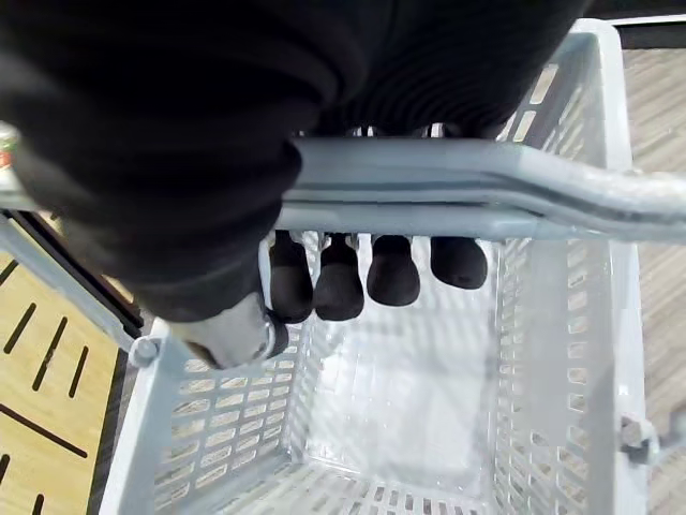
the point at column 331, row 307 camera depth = 126 mm
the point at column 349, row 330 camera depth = 368 mm
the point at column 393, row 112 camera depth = 75 mm
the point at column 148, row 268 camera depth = 61 mm
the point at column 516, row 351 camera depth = 278 mm
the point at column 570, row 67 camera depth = 196 mm
